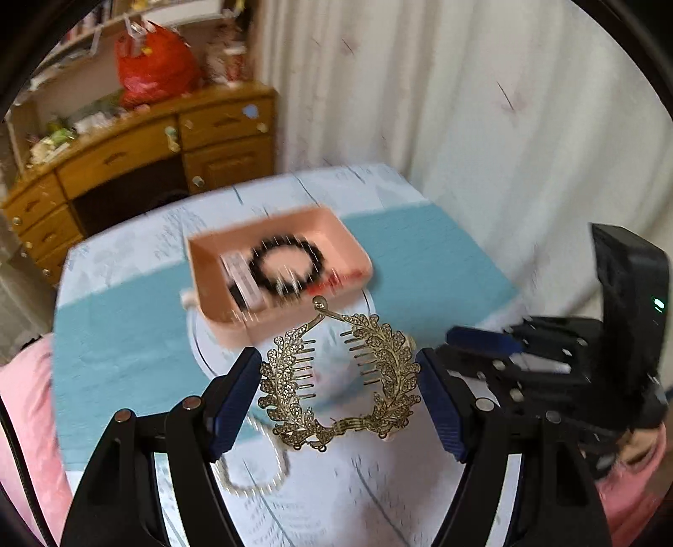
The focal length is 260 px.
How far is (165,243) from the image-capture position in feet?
1.01

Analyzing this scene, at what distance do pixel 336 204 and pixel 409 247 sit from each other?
135 mm

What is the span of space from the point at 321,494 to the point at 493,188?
44.9 cm

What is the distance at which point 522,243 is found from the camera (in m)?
0.33

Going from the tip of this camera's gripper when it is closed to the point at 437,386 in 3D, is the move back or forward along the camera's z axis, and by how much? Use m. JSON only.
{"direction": "back", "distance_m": 0.042}

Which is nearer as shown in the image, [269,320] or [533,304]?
[269,320]

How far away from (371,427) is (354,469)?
0.423 feet

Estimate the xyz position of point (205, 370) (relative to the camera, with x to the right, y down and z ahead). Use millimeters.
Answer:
(-126, 82, 219)

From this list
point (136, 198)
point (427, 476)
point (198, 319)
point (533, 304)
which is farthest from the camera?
point (136, 198)

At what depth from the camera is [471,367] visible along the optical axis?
0.14m

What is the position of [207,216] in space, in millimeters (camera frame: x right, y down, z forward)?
(-193, -103, 346)

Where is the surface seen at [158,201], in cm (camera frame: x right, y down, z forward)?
(-70.0, -33.4, 81.4)

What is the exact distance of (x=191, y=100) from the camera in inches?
23.83

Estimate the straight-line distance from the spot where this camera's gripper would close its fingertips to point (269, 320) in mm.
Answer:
104

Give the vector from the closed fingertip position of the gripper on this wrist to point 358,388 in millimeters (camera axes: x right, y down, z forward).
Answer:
(22, 62, 101)

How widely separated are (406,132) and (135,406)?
0.63 metres

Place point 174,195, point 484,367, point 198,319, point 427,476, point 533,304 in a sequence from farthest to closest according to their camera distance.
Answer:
point 174,195, point 533,304, point 198,319, point 427,476, point 484,367

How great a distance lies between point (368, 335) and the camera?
0.406 ft

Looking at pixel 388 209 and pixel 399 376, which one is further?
pixel 388 209

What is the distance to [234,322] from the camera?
0.25 m

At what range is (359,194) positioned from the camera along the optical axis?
1.393 ft

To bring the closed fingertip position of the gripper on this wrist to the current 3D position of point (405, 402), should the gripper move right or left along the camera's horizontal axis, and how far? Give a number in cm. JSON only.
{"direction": "right", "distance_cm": 3.1}

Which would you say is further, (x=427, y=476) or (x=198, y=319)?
(x=198, y=319)

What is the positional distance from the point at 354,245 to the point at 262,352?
0.15 metres

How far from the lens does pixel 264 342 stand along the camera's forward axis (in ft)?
0.80

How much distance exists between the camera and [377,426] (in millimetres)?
100

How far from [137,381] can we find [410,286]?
335mm
